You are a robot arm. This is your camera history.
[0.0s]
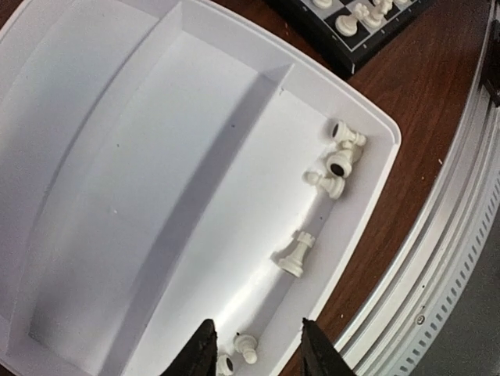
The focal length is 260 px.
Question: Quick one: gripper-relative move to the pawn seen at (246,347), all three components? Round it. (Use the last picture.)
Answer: left 1 cm / down 7 cm / forward 4 cm

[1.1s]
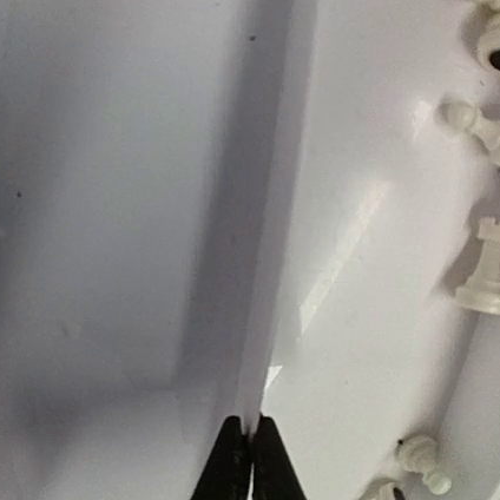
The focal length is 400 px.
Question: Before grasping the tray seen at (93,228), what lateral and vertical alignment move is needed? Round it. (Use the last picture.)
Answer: left 4 cm / up 5 cm

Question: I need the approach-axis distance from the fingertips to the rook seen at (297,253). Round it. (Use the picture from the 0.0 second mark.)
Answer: approx. 7 cm

